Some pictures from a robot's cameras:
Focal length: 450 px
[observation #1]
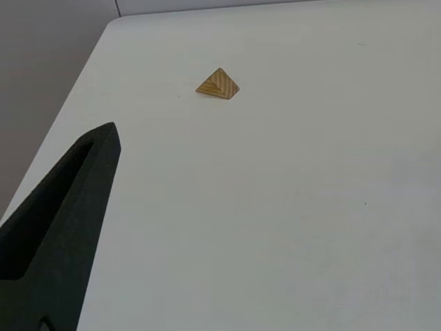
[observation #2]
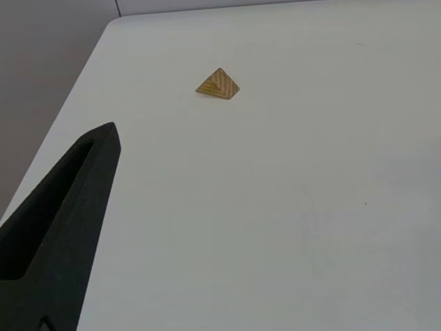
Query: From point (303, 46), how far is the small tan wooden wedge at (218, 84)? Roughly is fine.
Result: 15 centimeters.
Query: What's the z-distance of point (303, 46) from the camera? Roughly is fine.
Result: 59 centimeters.
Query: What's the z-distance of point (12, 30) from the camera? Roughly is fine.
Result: 77 centimeters.
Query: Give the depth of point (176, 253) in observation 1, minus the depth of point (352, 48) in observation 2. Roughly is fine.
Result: -21 centimeters.
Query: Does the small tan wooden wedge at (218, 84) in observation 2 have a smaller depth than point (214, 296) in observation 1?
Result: No.
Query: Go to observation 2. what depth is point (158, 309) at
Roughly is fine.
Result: 33 centimeters.
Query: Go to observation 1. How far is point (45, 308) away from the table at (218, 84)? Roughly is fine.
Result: 47 centimeters.
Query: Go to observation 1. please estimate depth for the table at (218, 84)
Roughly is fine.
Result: 53 centimeters.
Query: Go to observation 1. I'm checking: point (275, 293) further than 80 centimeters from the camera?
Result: No.
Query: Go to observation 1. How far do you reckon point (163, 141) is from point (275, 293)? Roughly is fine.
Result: 21 centimeters.
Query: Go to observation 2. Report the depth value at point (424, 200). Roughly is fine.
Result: 37 centimeters.
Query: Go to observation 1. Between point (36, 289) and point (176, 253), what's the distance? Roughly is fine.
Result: 30 centimeters.
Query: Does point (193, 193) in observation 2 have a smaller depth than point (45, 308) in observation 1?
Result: No.
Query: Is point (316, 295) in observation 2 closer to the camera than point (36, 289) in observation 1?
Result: No.
